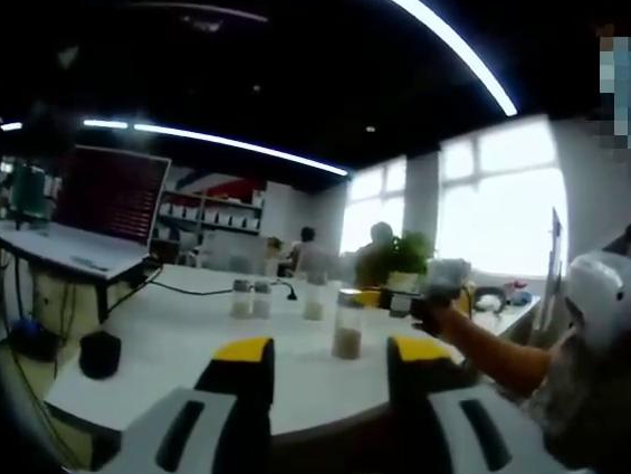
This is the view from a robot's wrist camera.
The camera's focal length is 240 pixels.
> Say which is nearer to the lens: the surface at <524, 262> or the surface at <219, 172>.
The surface at <524, 262>.
> Estimate the true distance between the surface at <524, 262> and the surface at <437, 328>. No need to be exact.
~2.3m.
> depth from camera for the surface at <330, 320>
No need to be exact.
~0.6m.
